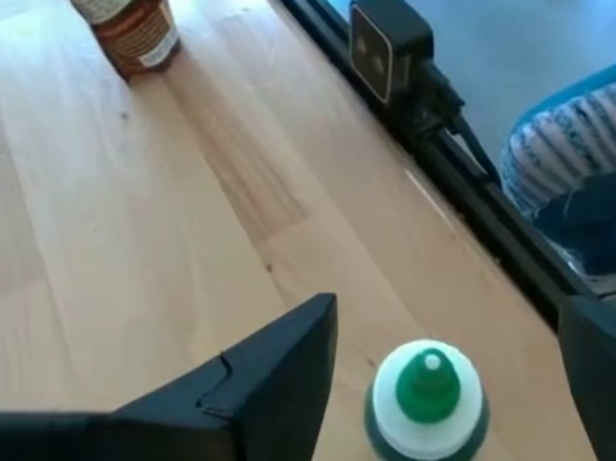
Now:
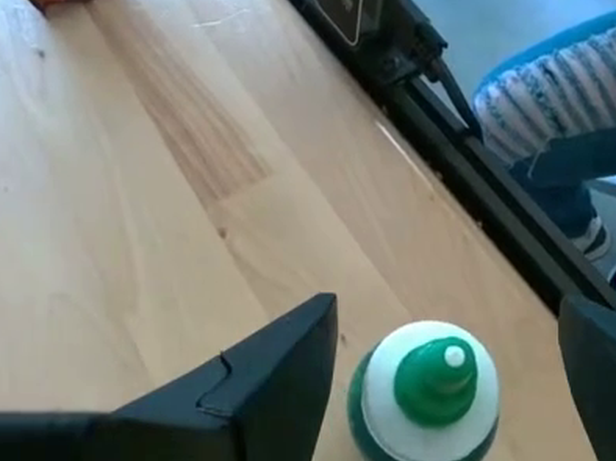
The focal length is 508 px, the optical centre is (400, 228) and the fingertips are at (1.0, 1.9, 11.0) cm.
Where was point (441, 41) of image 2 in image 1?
[459, 100]
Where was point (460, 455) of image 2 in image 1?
[455, 448]
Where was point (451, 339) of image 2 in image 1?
[432, 349]
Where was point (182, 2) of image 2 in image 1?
[239, 68]
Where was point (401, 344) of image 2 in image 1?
[401, 357]
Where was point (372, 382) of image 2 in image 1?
[379, 389]
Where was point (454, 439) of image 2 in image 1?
[448, 433]
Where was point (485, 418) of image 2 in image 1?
[472, 411]
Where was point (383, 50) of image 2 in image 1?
[411, 106]
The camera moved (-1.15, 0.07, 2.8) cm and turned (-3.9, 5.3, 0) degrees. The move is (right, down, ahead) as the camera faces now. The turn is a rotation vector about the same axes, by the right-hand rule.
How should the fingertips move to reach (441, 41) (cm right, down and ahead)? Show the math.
Same point in image 1: (459, 100)
Lens distortion: small
Without the rotation = (459, 100) rotated by (3.9, -5.3, 0) degrees = (412, 63)
Shift in x = 412 - 441 = -29 px
Pixels from centre = 412 - 400 = 12 px
Depth = (focal length * move right - pixels from centre * move ahead) / shift = (508 * (-1.15) - 12 * 2.8) / (-29) = (-584.2 - 33.6) / (-29) = -617.8 / (-29) = 21.3 cm
Right of the camera = (x - centre x) * depth / focal length = (441 - 400) * 21.3 / 508 = 1.7 cm
Down from the camera = (y - centre y) * depth / focal length = (41 - 228) * 21.3 / 508 = -7.8 cm
Offset = (right, down, depth) - fingertips = (1.7, -7.8, 21.3) - (1.0, 1.9, 11.0) = (0.7, -9.7, 10.3) cm
If I closed now, would that point be between the fingertips? no
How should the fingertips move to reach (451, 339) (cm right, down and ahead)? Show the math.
Same point in image 1: (432, 349)
Lens distortion: small
Without the rotation = (432, 349) rotated by (3.9, -5.3, 0) degrees = (385, 313)
Shift in x = 385 - 451 = -66 px
Pixels from centre = 385 - 400 = -15 px
Depth = (focal length * move right - pixels from centre * move ahead) / shift = (508 * (-1.15) - (-15) * 2.8) / (-66) = (-584.2 - (-42)) / (-66) = -542.2 / (-66) = 8.2 cm
Right of the camera = (x - centre x) * depth / focal length = (451 - 400) * 8.2 / 508 = 0.8 cm
Down from the camera = (y - centre y) * depth / focal length = (339 - 228) * 8.2 / 508 = 1.8 cm
Offset = (right, down, depth) - fingertips = (0.8, 1.8, 8.2) - (1.0, 1.9, 11.0) = (-0.2, -0.1, -2.8) cm
If I closed now, would that point be between the fingertips? maybe
